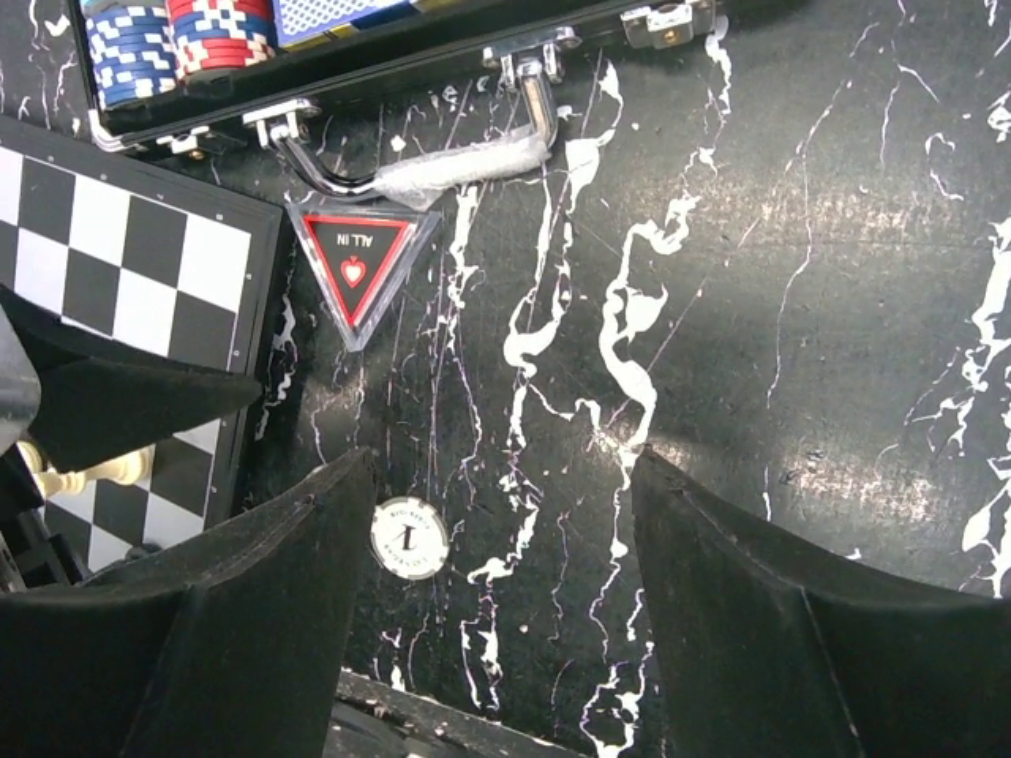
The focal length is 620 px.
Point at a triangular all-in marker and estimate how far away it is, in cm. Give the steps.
Position in the image: (364, 251)
Edge pixels: (347, 344), (364, 209)
Size in the image = sqrt((364 - 347)**2 + (344 - 209)**2) = 136 px
Actual size ~ 5.8 cm
Distance from the camera = focal length * actual size / size in the image = 620 * 5.8 / 136 = 26.4 cm
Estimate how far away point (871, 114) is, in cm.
20.4
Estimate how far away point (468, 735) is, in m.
0.299
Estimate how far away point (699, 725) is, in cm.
9.8
